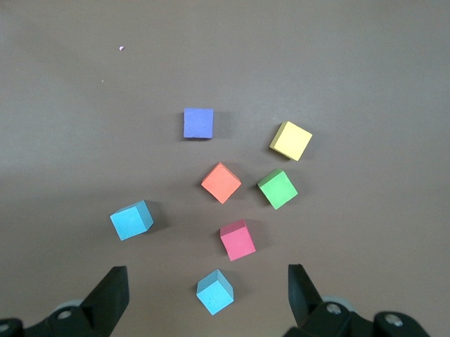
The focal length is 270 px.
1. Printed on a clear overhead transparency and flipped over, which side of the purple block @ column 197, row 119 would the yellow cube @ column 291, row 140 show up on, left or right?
Left
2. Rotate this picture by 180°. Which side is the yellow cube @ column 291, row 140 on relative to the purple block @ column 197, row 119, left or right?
Left
